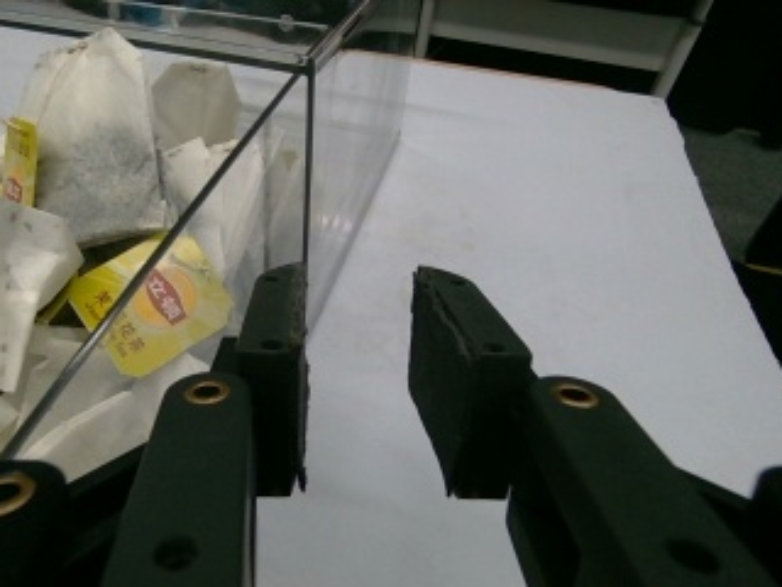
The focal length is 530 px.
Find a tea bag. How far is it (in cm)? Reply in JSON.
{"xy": [86, 99], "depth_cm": 13.7}
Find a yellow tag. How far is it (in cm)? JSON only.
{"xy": [142, 331], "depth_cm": 9.3}
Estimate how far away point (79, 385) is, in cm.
7.8
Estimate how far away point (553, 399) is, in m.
0.070
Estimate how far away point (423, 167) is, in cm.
31.1
